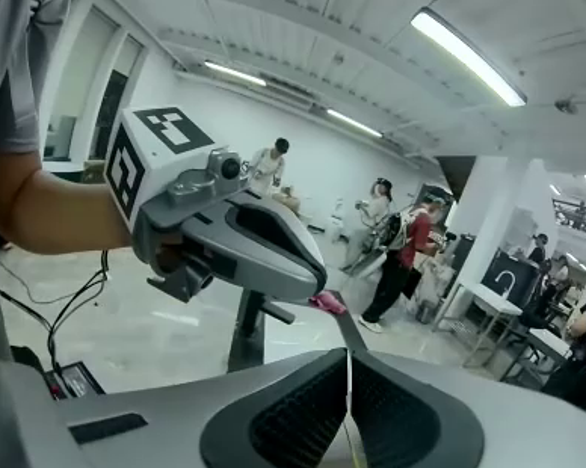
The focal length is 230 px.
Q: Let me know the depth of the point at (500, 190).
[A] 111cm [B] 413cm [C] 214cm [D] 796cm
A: C
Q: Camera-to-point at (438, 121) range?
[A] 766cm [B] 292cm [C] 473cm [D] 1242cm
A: B
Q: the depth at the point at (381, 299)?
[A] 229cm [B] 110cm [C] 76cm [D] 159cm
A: A
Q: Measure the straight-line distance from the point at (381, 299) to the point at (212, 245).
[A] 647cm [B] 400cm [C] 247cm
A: C
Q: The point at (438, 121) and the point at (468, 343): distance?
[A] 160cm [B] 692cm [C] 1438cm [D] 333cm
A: D
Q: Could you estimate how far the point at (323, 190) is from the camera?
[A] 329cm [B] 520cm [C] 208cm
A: B
